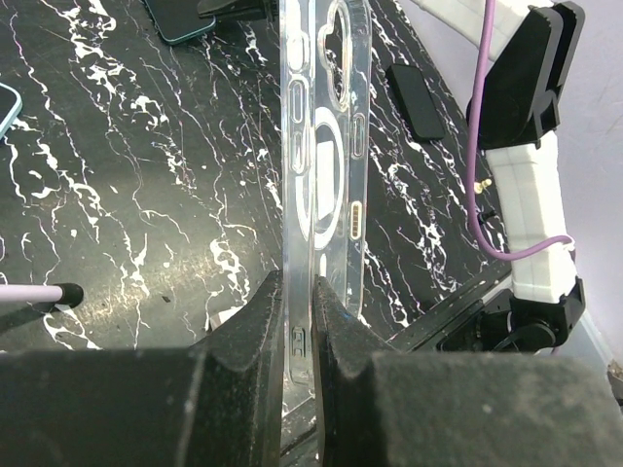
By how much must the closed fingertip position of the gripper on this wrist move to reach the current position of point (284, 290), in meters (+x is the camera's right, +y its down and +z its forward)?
(-0.005, -0.001, -0.025)

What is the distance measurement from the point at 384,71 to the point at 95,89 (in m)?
0.467

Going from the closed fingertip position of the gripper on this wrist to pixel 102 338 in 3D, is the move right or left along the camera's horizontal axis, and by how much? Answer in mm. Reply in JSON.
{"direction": "left", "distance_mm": 183}

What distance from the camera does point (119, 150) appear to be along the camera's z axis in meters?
0.408

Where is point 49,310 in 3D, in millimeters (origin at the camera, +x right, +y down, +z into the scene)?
(-226, 66, 333)

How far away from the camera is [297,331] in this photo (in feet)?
0.411

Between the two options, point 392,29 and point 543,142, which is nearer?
point 543,142

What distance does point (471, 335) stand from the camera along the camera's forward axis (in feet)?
1.809

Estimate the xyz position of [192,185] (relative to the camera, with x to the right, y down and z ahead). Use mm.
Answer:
(-128, -58, 434)

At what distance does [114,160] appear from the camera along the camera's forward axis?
0.402 m

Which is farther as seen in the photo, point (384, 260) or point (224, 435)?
point (384, 260)

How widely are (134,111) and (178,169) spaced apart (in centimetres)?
8.3

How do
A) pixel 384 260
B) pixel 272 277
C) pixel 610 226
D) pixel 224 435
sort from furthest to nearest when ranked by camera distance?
1. pixel 610 226
2. pixel 384 260
3. pixel 272 277
4. pixel 224 435

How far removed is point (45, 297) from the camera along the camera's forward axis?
0.991 feet

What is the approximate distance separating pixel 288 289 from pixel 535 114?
1.208ft

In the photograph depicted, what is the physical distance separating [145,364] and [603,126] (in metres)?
0.763

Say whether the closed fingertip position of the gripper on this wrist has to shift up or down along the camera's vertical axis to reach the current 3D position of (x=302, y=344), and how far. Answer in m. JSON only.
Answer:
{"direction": "down", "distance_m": 0.018}

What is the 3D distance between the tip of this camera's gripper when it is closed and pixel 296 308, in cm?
2.5

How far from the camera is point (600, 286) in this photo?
68.7 cm

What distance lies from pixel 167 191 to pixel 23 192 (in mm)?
131

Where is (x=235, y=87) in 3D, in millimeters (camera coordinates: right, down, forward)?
(-92, -199, 506)

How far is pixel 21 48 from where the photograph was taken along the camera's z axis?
1.297 ft

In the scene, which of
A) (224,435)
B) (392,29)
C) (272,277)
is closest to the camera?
(224,435)

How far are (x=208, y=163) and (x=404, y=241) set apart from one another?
11.60 inches

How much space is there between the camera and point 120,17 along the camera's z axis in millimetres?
461

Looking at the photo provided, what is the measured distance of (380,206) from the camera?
55.6 centimetres

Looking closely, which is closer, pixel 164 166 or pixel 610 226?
pixel 164 166
